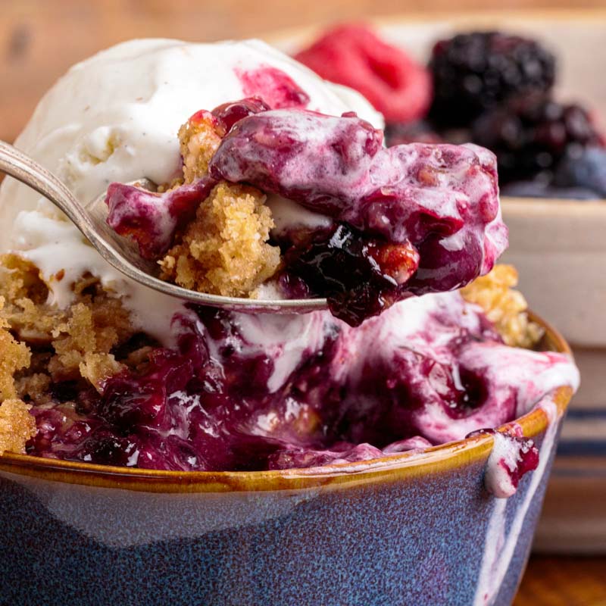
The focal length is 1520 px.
Taking its longest dimension, the raspberry near 372,70 measures about 21 mm.
Taking depth into account, the raspberry near 372,70 and the blackberry near 485,74 are 23 mm apart.
